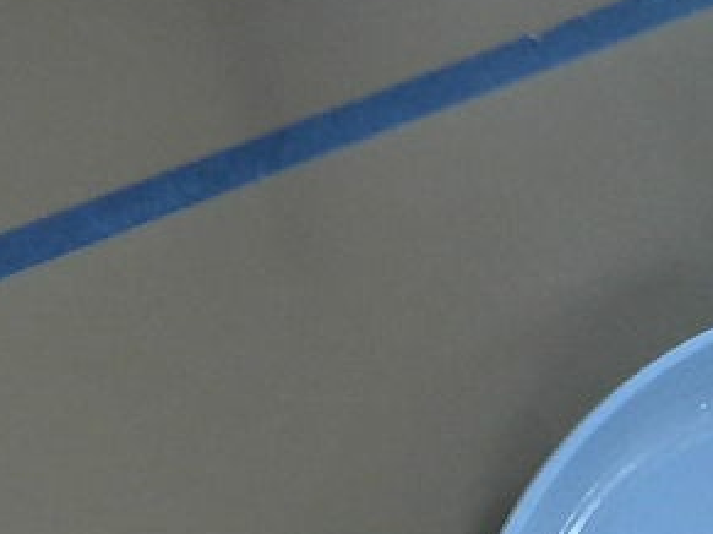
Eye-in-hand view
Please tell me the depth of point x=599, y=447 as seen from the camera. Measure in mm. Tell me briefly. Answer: The range from the camera to point x=599, y=447 is 271 mm.
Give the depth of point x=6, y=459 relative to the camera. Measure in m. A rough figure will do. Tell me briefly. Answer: In camera coordinates, point x=6, y=459 has a depth of 0.26 m.
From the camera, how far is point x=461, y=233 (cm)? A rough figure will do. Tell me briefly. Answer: Point x=461, y=233 is at a depth of 28 cm.
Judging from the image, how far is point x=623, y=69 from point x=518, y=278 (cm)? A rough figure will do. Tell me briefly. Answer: Straight-line distance, point x=623, y=69 to point x=518, y=278: 6 cm.
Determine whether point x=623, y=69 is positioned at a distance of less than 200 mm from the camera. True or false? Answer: False
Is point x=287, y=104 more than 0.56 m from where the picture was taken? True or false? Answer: False
